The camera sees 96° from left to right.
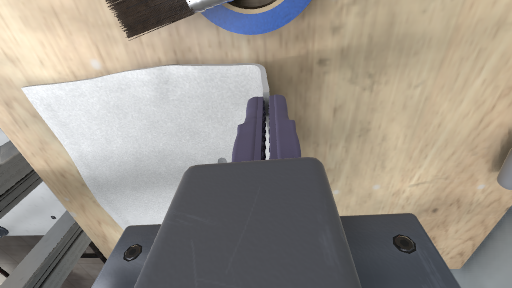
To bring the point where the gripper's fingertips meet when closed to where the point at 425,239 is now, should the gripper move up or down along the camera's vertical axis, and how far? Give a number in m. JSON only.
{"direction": "down", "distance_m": 0.049}

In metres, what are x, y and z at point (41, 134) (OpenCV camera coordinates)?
(-0.262, -0.012, 0.284)

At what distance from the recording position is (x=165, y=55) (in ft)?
0.739

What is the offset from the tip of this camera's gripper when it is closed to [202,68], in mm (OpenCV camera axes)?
(-60, -46, 58)

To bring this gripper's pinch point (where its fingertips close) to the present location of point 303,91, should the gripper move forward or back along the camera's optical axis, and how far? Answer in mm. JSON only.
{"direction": "forward", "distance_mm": 74}

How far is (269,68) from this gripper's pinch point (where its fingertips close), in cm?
7.9

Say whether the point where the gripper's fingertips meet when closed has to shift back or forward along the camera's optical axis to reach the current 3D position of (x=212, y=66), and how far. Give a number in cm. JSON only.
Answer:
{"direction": "forward", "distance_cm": 5.7}

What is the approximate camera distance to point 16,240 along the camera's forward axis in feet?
6.653

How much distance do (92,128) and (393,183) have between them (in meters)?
0.382

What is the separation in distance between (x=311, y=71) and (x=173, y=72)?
0.136 metres

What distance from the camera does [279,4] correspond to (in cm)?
17.6

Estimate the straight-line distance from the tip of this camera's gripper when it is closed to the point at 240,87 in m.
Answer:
0.081

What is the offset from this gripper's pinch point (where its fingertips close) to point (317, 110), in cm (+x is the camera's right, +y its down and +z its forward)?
(5.9, -1.0, 8.6)

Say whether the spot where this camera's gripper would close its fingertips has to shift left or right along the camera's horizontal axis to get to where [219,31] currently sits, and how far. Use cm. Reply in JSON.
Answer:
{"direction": "left", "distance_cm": 4.1}

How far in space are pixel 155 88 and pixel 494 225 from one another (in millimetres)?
507

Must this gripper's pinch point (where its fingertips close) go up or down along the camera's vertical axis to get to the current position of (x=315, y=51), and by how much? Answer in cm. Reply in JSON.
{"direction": "up", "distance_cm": 6.0}

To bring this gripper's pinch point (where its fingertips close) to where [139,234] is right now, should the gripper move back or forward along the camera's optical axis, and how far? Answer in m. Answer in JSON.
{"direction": "back", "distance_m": 0.101}

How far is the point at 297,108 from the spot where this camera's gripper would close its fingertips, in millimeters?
94

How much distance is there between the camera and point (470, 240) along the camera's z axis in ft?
1.221

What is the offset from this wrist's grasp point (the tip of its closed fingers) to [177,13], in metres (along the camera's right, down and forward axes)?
(-0.065, -0.068, 0.003)
